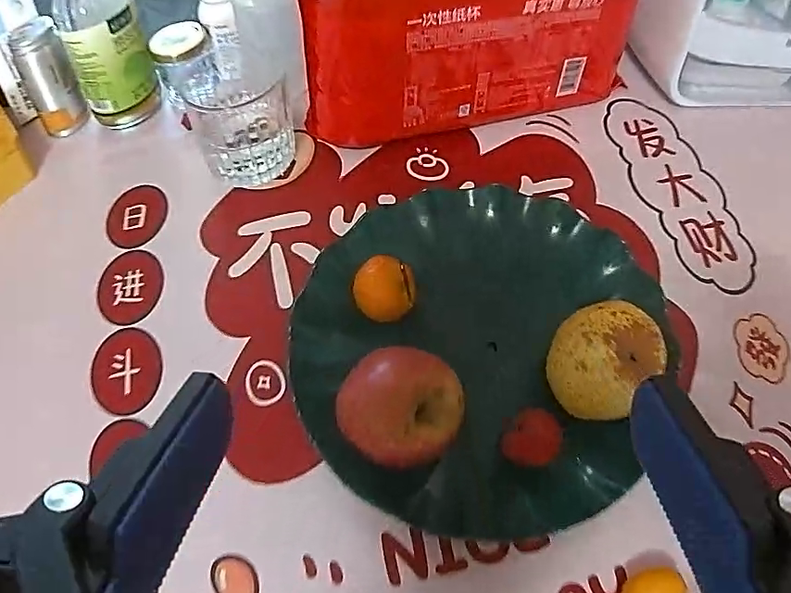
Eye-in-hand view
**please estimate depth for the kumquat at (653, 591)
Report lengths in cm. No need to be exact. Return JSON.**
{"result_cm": 24}

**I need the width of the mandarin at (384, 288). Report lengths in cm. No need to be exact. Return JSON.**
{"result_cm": 4}

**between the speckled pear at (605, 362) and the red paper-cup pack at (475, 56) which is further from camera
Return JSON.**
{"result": "red paper-cup pack"}

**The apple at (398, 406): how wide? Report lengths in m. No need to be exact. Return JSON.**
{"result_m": 0.06}

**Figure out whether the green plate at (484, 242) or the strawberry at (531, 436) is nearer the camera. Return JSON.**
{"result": "strawberry"}

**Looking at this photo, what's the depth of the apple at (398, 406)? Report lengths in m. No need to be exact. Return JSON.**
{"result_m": 0.27}

